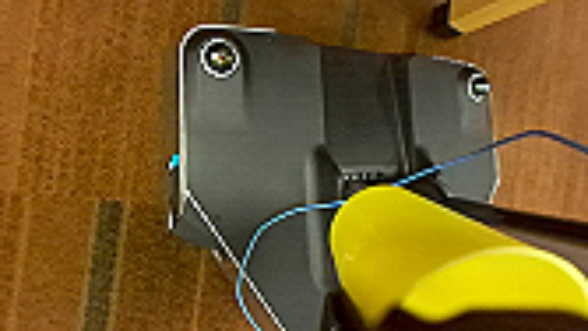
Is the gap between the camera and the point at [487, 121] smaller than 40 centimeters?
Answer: no
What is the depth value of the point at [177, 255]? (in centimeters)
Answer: around 73.5 centimeters
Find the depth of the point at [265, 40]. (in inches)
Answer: around 20.2 inches
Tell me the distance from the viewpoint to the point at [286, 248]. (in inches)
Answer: around 19.7 inches
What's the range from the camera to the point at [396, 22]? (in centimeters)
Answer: around 95.4 centimeters
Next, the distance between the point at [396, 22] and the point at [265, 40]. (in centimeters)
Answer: around 60.6 centimeters
